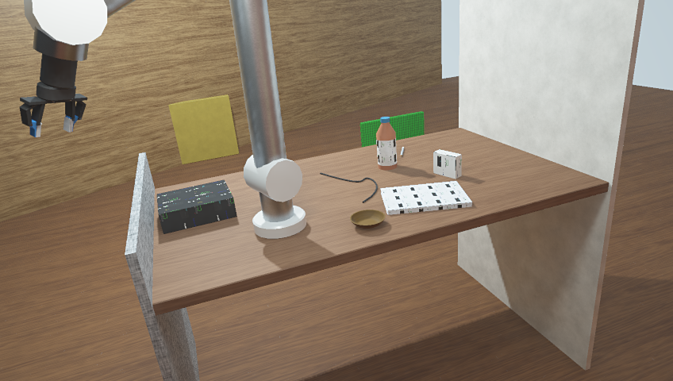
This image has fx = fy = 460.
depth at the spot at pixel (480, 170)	1.46 meters.
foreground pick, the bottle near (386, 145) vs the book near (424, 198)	The book.
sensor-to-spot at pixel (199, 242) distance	1.18 meters.
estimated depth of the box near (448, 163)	1.42 meters.
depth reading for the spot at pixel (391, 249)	1.11 meters.
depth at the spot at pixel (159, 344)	0.97 meters.
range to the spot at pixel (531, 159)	1.51 meters.
